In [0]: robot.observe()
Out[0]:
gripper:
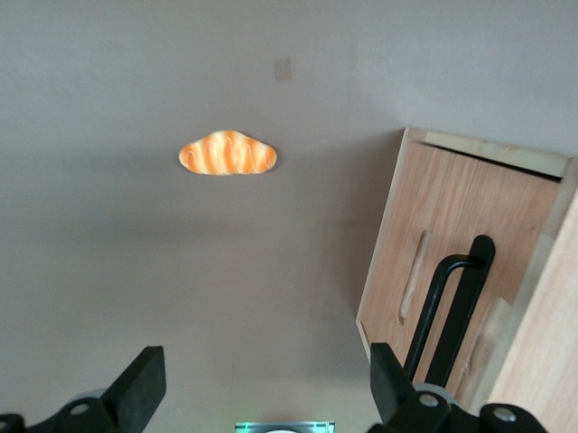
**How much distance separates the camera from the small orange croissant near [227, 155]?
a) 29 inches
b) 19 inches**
b)

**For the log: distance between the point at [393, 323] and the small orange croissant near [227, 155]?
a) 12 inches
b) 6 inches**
a)

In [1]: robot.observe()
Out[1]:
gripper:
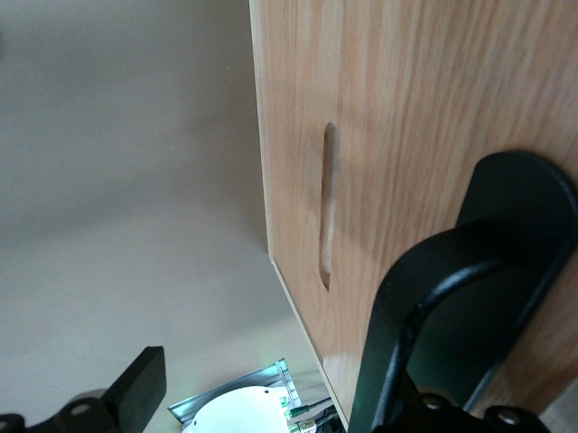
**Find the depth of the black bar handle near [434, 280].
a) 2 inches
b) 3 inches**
b)

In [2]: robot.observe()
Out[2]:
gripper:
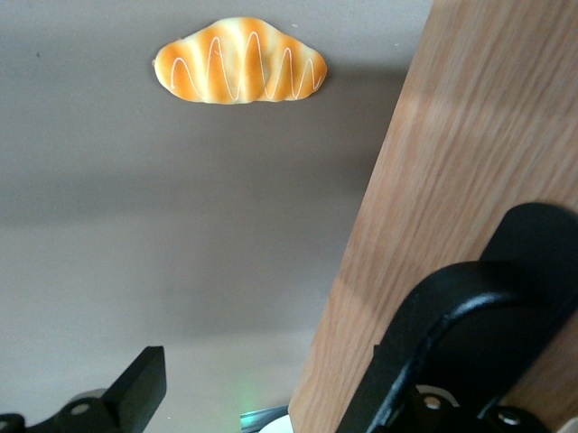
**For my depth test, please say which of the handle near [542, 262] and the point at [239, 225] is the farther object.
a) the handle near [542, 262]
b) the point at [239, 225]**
b)

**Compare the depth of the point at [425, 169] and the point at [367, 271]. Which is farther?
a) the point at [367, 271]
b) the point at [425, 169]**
a)

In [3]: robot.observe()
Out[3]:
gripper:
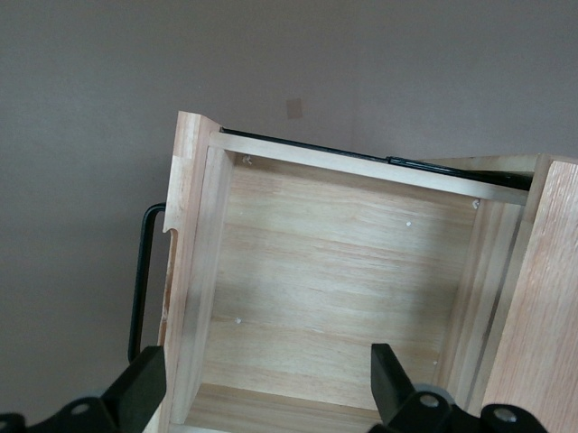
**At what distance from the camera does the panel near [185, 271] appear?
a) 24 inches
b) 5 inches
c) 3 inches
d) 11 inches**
d)

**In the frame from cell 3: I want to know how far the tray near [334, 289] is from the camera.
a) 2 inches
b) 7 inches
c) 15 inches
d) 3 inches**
c)

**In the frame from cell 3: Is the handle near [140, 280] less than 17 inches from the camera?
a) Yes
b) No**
a)

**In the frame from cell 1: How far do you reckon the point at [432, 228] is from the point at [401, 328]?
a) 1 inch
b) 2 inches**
b)

